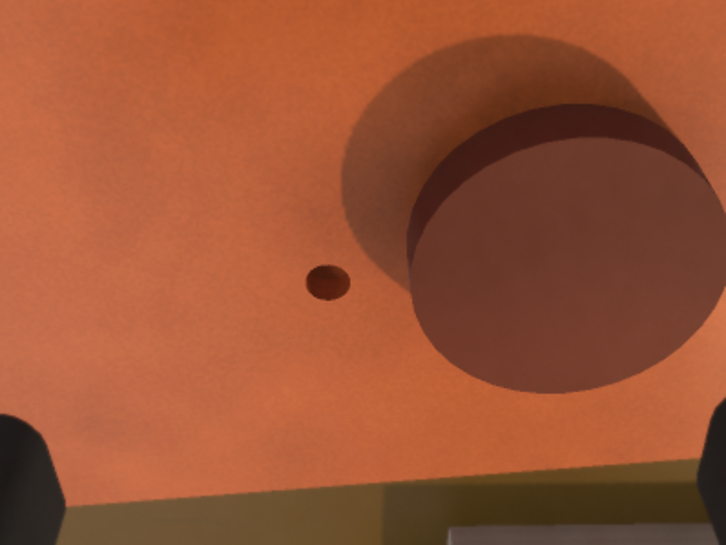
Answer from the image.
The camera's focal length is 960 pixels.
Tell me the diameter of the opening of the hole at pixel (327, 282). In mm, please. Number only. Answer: 7
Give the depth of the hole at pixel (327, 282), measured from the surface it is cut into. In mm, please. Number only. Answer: 5
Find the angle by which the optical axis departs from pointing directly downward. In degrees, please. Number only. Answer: 37
